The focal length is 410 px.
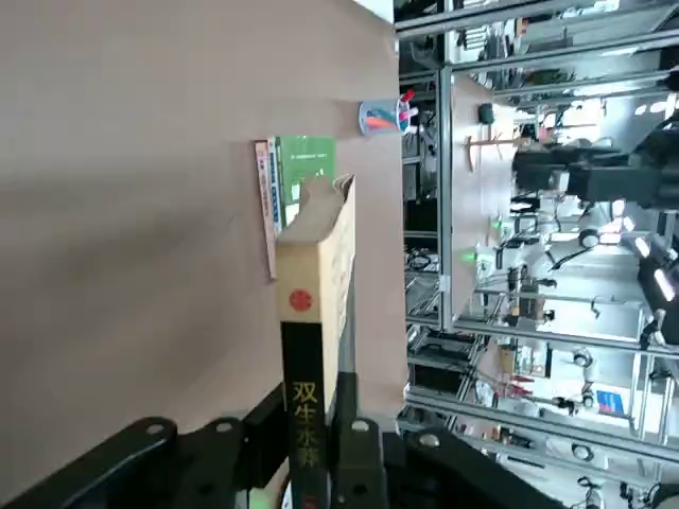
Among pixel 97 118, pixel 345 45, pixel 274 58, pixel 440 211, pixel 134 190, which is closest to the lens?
pixel 97 118

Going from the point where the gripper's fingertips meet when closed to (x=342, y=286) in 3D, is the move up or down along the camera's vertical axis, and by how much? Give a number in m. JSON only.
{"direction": "up", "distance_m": 0.042}

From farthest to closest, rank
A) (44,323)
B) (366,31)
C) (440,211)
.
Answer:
(440,211), (366,31), (44,323)

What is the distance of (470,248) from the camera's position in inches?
89.51

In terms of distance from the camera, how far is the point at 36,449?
1.314 feet

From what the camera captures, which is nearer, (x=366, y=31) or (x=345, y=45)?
(x=345, y=45)

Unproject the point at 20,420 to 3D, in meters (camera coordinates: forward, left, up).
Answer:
(0.387, 0.304, -0.152)

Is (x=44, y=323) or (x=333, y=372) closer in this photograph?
(x=333, y=372)

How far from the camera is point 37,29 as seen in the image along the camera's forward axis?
0.381 m

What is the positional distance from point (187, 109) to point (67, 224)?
0.710 feet

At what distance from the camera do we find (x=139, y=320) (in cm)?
49.3

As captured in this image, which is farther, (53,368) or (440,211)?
(440,211)

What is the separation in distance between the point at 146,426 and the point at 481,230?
101.27 inches

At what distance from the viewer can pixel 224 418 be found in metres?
0.113

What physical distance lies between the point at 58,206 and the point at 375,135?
0.762 meters

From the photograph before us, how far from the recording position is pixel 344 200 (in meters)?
0.131

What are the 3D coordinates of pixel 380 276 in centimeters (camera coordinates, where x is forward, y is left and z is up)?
(115.9, -10.9, -4.4)

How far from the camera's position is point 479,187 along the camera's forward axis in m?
2.385

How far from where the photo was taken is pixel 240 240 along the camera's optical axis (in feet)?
2.109

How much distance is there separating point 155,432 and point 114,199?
428mm

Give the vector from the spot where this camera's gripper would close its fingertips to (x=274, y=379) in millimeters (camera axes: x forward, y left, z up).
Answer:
(588, 113, -164)

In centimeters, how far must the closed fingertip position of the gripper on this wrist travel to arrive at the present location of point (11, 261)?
36.8

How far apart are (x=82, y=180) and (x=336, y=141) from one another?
56.5 centimetres

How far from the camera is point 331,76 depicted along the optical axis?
85.5 centimetres

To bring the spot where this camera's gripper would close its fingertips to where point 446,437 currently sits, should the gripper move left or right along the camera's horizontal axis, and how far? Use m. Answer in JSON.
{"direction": "right", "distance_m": 0.035}

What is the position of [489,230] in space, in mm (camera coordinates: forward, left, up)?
(2769, -998, 201)

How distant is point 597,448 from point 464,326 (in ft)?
2.928
